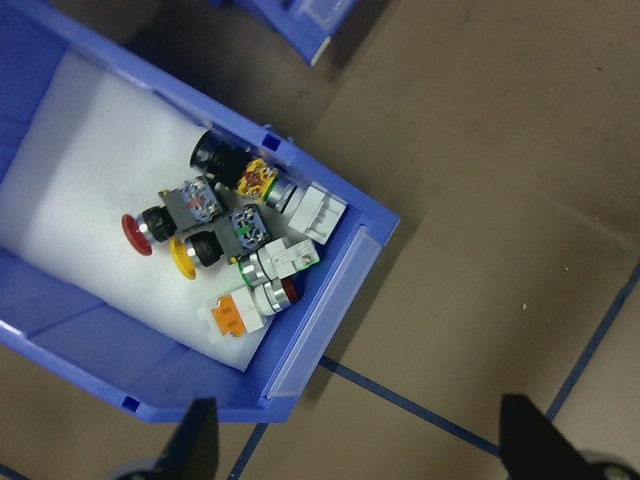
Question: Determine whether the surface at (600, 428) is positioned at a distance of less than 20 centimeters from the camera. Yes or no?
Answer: no

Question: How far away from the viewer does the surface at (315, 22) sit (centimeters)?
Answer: The surface at (315, 22) sits about 35.2 centimeters away.

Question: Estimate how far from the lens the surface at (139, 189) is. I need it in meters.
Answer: Around 0.396 meters.

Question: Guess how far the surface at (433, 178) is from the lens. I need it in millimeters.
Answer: 422 millimeters.

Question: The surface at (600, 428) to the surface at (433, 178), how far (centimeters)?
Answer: approx 29.0 centimeters

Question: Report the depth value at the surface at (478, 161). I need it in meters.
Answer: Around 0.421 meters.

